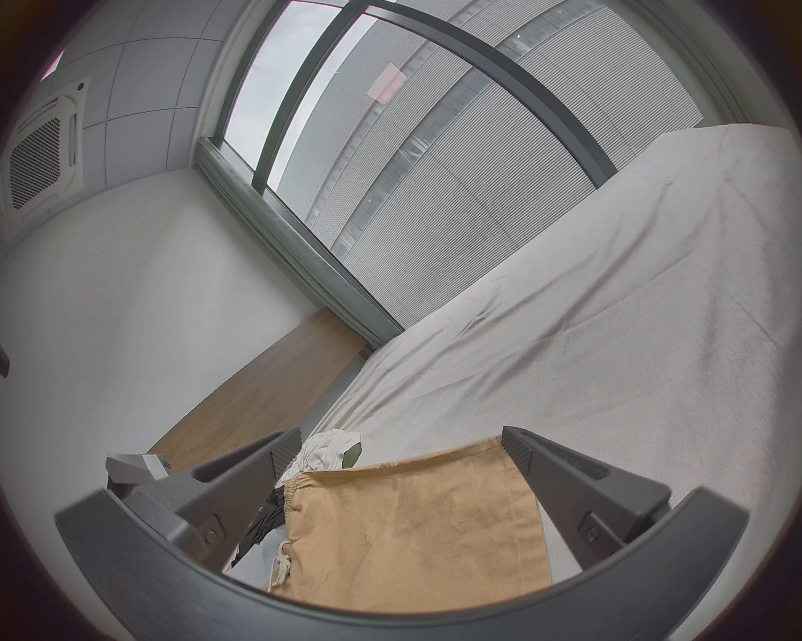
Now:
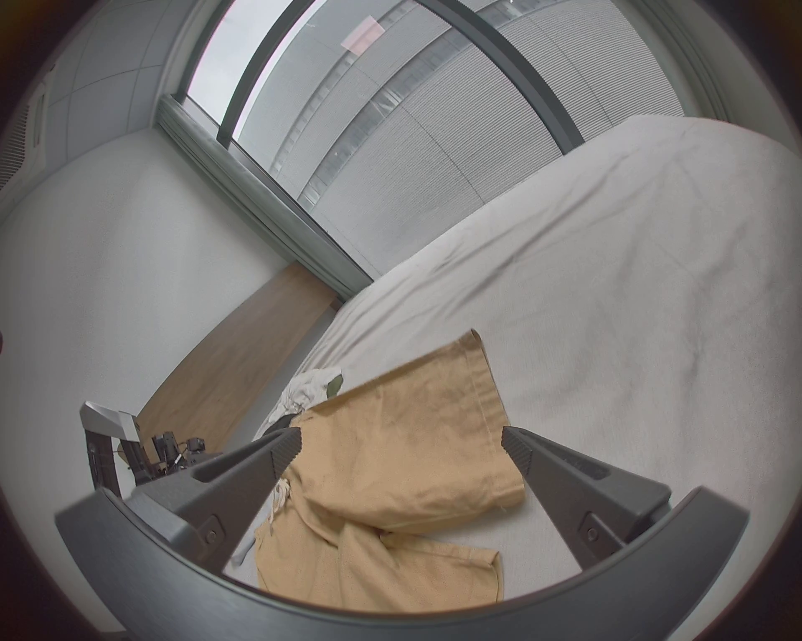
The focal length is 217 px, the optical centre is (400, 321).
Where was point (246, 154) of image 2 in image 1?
[279, 201]
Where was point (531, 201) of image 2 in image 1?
[573, 245]
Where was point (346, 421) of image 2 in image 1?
[356, 508]
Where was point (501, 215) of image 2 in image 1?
[540, 262]
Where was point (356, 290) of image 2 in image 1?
[386, 340]
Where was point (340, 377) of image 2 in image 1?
[358, 446]
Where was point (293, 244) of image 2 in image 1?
[323, 290]
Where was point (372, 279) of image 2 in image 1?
[403, 328]
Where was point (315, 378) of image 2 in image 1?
[332, 443]
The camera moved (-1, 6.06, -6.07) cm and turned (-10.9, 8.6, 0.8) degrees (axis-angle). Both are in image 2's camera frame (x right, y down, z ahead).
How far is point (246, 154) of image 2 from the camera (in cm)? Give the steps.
Same point in image 1: (279, 201)
Lens distortion: too large to triangulate
Estimated depth ≈ 108.5 cm
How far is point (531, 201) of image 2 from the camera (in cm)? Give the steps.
Same point in image 1: (573, 245)
Lens distortion: too large to triangulate
Estimated depth ≈ 50.8 cm
